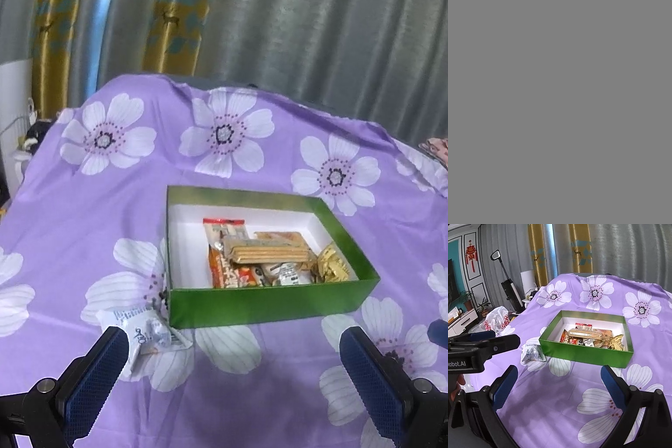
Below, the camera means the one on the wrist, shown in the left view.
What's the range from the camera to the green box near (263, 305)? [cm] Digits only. 28.3
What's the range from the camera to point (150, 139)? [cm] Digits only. 60.9
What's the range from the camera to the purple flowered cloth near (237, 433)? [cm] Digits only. 19.1
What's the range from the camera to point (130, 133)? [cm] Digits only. 59.8
